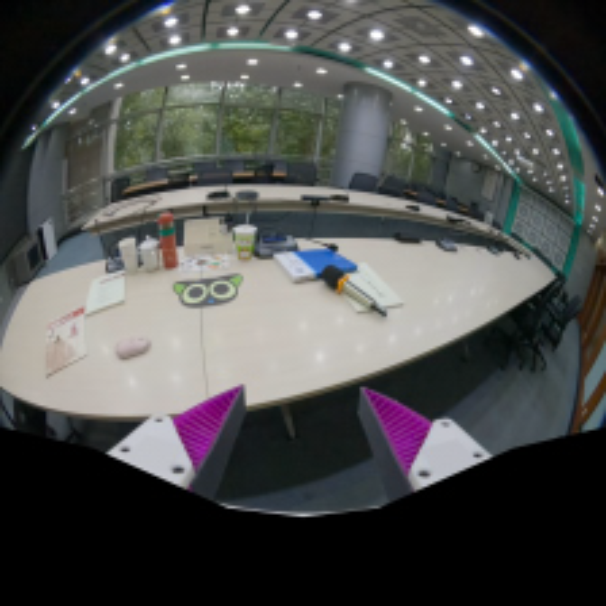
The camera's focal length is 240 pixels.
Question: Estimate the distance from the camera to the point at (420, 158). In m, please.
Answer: 6.16

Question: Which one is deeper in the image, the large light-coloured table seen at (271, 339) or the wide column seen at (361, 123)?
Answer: wide column

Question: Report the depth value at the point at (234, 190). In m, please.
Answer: 2.22

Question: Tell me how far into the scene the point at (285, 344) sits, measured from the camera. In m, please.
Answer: 0.60

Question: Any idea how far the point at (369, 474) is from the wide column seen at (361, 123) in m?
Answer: 4.88

